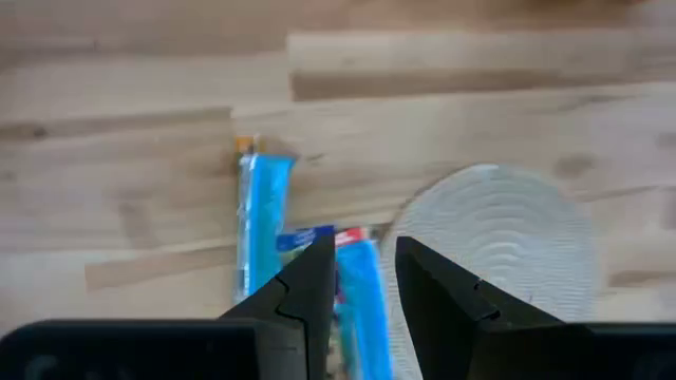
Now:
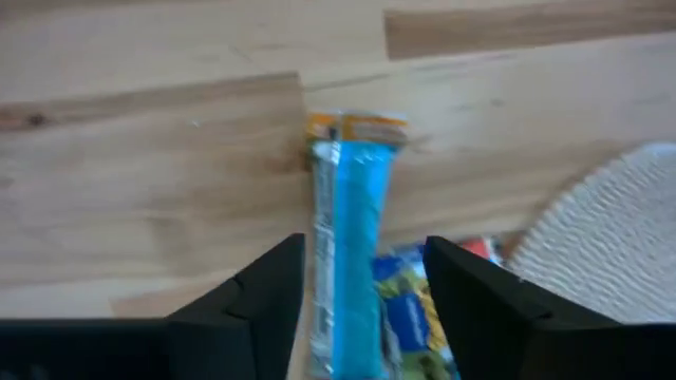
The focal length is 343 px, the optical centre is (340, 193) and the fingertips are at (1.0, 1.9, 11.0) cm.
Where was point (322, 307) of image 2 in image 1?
[241, 269]
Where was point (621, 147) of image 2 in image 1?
[458, 166]
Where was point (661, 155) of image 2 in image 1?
[483, 172]
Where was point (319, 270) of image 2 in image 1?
[239, 243]
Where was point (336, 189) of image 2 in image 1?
[250, 187]
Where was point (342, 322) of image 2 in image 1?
[254, 278]
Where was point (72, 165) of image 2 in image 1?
[63, 165]
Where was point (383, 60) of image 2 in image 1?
[289, 102]
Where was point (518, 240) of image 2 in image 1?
[388, 228]
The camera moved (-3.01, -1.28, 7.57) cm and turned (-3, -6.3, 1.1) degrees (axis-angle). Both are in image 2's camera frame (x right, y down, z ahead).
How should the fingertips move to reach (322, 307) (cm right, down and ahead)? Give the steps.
In image 1: (241, 269)
Lens distortion: small
Corrected for the turn = (241, 269) rotated by (3, 6.3, -1.1) degrees = (283, 250)
Disparity in y = 250 - 307 = -57 px
Pixels from centre = 250 - 193 = 57 px
Depth = (focal length * move down - pixels from centre * move ahead) / disparity = (343 * (-1.28) - 57 * 7.57) / (-57) = (-439.04 - 431.49) / (-57) = -870.53 / (-57) = 15.3 cm
Right of the camera = (x - centre x) * depth / focal length = (322 - 340) * 15.3 / 343 = -0.8 cm
Down from the camera = (y - centre y) * depth / focal length = (307 - 193) * 15.3 / 343 = 5.1 cm
Offset = (right, down, depth) - fingertips = (-0.8, 5.1, 15.3) - (1.0, 1.9, 11.0) = (-1.8, 3.2, 4.3) cm
Between the fingers? no
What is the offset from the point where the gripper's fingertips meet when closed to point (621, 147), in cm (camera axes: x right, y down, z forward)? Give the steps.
In image 1: (458, 166)
Lens distortion: small
Corrected for the turn = (458, 166) rotated by (3, 6.3, -1.1) degrees = (502, 143)
Disparity in x = 502 - 621 = -119 px
Pixels from centre = 502 - 340 = 162 px
Depth = (focal length * move right - pixels from centre * move ahead) / disparity = (343 * (-3.01) - 162 * 7.57) / (-119) = (-1032.43 - 1226.34) / (-119) = -2258.77 / (-119) = 19.0 cm
Right of the camera ≈ 15.8 cm
Down from the camera ≈ -2.6 cm
Offset = (right, down, depth) - fingertips = (15.8, -2.6, 19.0) - (1.0, 1.9, 11.0) = (14.8, -4.5, 8.0) cm
Between the fingers? no
